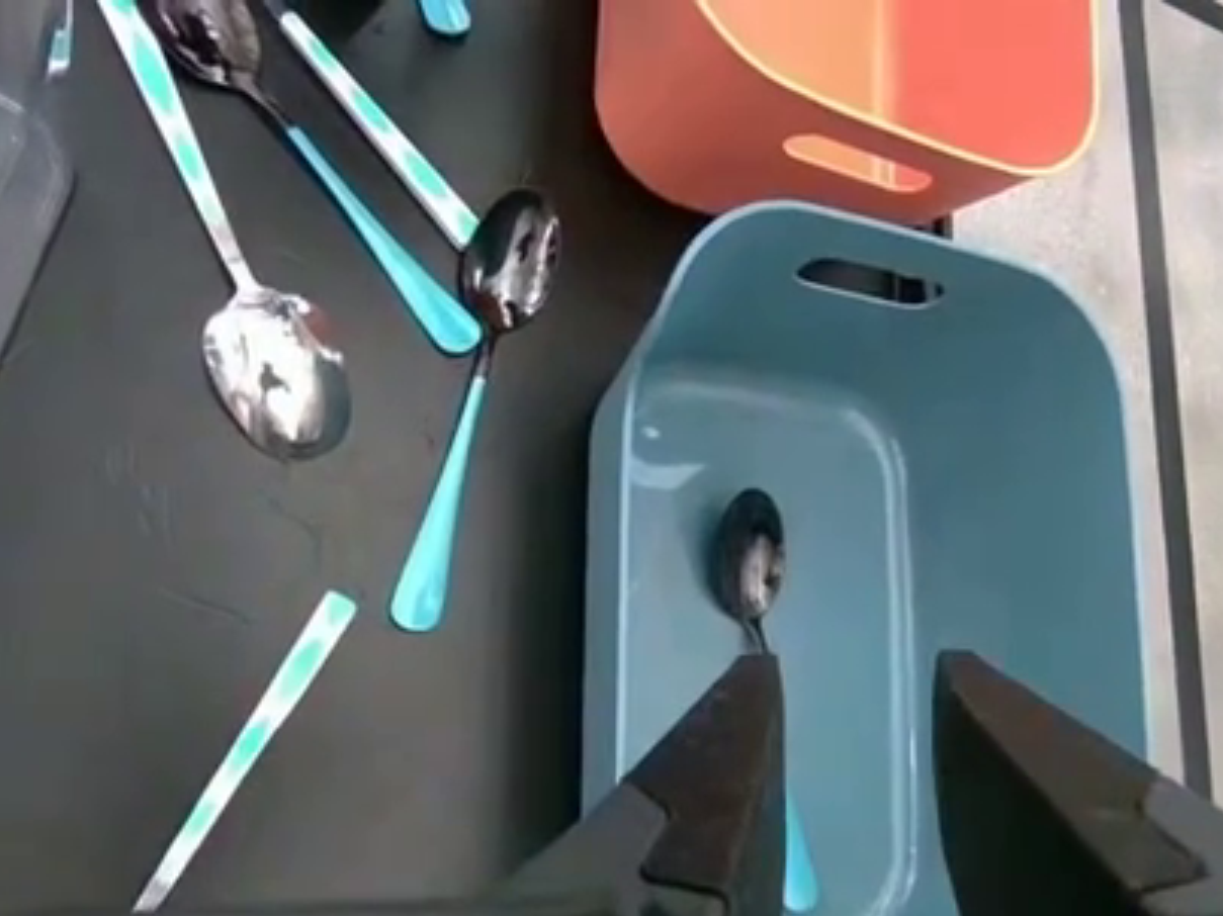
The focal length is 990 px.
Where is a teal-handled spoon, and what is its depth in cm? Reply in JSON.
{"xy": [508, 259], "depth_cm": 36.7}
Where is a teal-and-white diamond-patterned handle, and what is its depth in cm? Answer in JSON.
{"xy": [447, 210], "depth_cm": 37.4}
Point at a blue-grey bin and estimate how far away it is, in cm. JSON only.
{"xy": [914, 414], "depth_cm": 44.1}
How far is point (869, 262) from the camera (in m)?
0.345
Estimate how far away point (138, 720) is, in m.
0.304
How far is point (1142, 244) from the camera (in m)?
1.902
